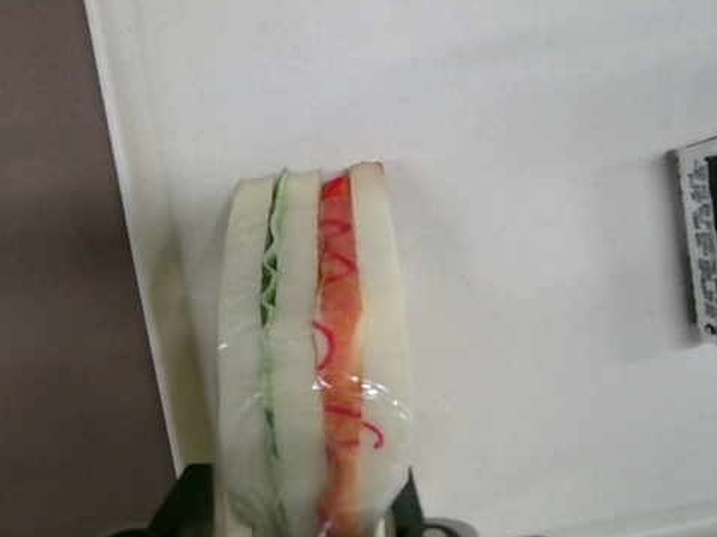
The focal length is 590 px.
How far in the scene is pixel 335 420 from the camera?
0.426ft

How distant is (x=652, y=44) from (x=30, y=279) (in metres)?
0.222

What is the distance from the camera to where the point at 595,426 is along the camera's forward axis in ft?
0.741

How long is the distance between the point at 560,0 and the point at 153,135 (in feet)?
0.456

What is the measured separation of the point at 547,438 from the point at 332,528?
0.127 meters

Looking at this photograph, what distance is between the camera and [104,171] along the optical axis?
7.39 inches

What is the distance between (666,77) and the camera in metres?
0.198

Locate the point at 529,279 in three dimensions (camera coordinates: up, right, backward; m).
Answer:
(-0.004, 0.062, -0.209)

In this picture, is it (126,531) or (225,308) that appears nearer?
(126,531)

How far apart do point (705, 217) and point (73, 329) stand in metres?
0.216

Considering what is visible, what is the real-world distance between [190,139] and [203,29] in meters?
0.034

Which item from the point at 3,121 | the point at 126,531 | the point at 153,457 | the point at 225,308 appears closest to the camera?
the point at 126,531

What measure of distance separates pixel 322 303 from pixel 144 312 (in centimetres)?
8.6

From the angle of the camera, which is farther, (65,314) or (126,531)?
(65,314)

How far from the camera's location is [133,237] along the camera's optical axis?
191 mm

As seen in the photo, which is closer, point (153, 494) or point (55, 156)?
point (55, 156)

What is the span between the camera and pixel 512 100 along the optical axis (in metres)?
0.195

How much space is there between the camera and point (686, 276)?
216 mm

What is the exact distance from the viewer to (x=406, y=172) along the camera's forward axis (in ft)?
0.645

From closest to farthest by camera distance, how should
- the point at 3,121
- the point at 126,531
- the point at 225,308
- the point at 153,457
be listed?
1. the point at 126,531
2. the point at 225,308
3. the point at 3,121
4. the point at 153,457

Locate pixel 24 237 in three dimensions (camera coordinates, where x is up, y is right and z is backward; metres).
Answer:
(0.010, -0.107, -0.190)

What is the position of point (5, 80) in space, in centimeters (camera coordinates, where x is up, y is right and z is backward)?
(5.7, -10.7, -17.9)

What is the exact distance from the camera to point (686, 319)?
220mm
